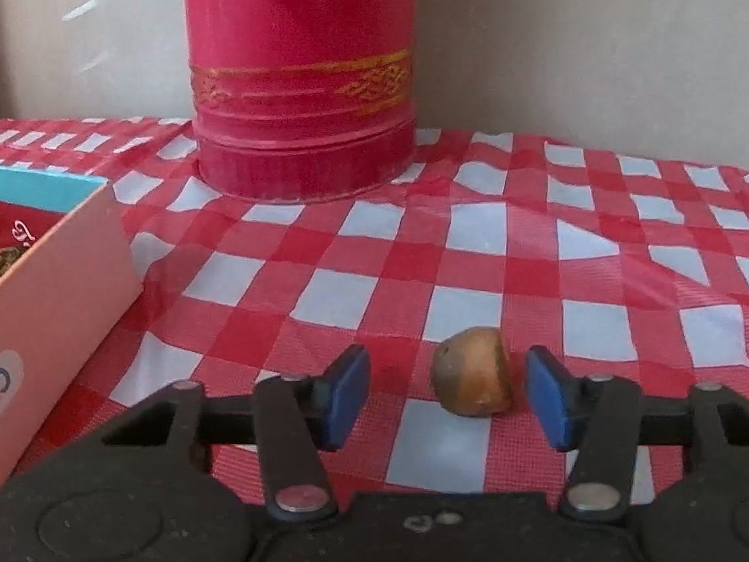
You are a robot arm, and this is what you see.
Question: Ignore everything else; how wide is the small brown nut-like fruit located at (x=470, y=368)? Answer in a sentence.
Answer: The real width of the small brown nut-like fruit located at (x=470, y=368) is roughly 1.0 inches.

Question: Measure the fruit box located at (x=57, y=302) to the small brown nut-like fruit located at (x=470, y=368), straight line. Answer in a sentence.
Answer: The real-world distance between the fruit box located at (x=57, y=302) and the small brown nut-like fruit located at (x=470, y=368) is approximately 6.0 inches.

Question: Estimate the distance from the camera to the fruit box located at (x=57, y=302). Answer in a sentence.
Answer: From the lens, the fruit box located at (x=57, y=302) is about 5.4 inches away.

